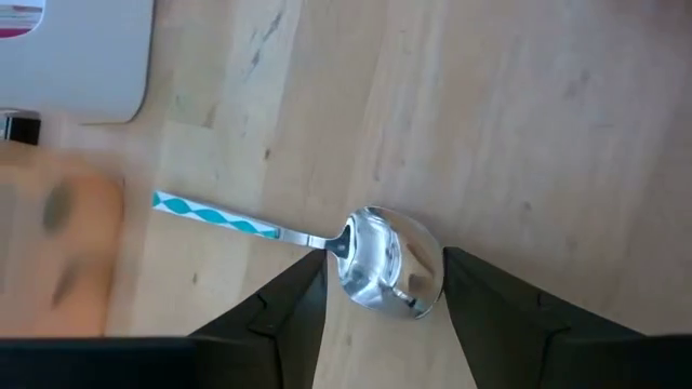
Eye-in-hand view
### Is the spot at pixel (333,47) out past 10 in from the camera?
No

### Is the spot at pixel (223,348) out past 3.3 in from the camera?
No

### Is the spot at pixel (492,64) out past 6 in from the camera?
No

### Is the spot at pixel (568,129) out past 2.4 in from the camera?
Yes

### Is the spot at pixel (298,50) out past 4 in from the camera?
Yes

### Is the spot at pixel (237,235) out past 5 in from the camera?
Yes

